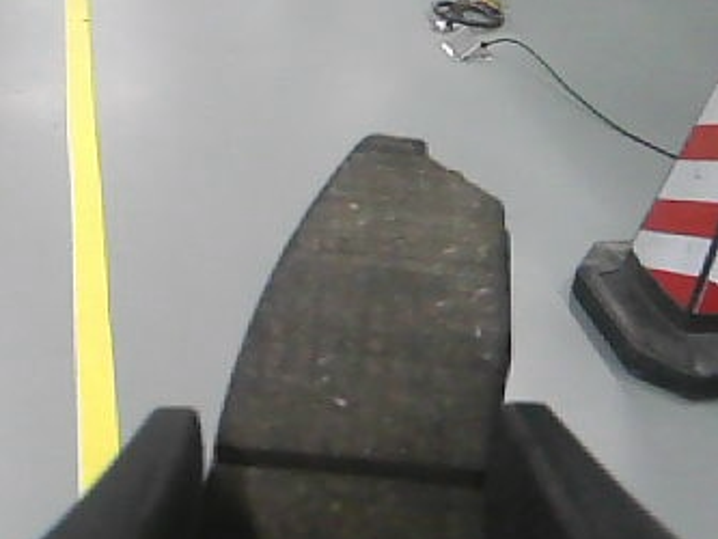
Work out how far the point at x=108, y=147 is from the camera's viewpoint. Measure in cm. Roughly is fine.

213

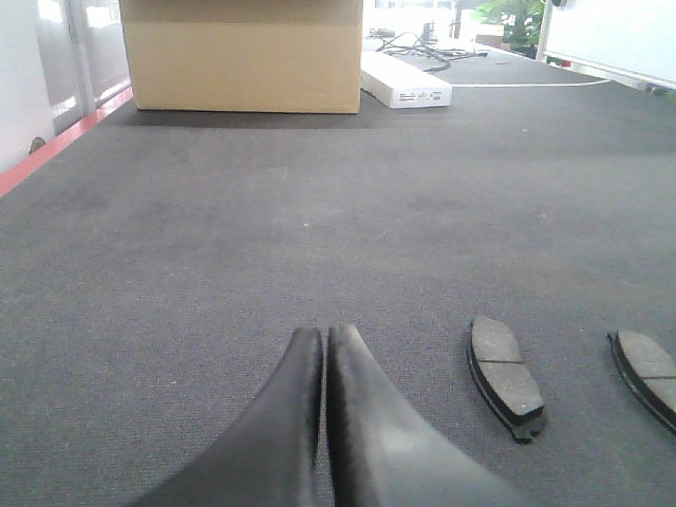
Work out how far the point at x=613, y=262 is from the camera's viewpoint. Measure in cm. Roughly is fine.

51

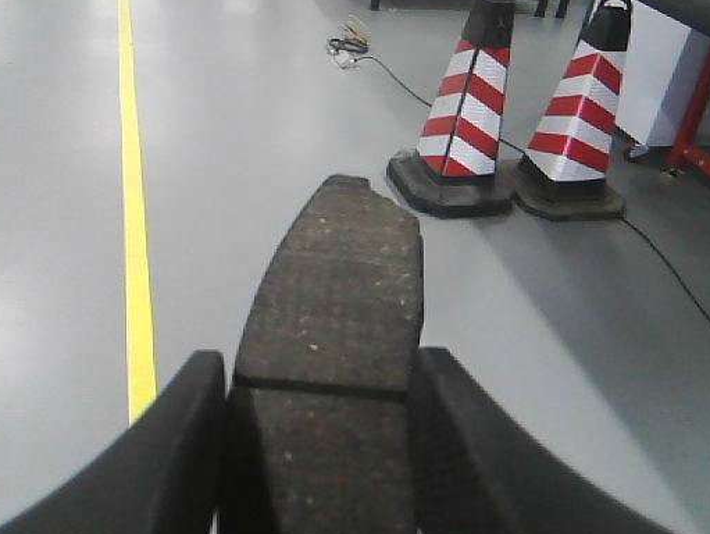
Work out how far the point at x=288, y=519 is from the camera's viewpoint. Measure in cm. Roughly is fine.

11

